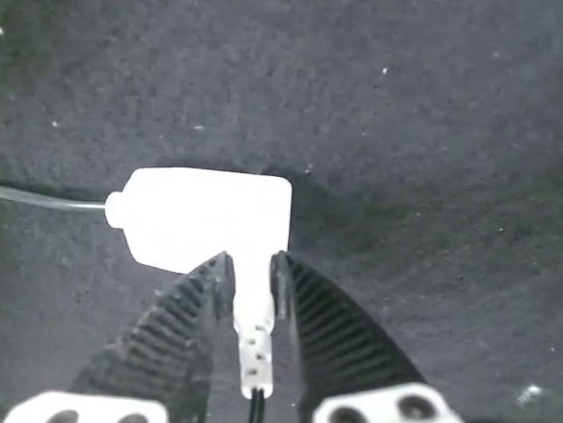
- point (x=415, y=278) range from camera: 6 inches.
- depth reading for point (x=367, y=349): 4 inches.
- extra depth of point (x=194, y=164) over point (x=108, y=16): 1 inch.
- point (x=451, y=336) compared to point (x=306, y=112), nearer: Point (x=306, y=112).
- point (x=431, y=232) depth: 6 inches.
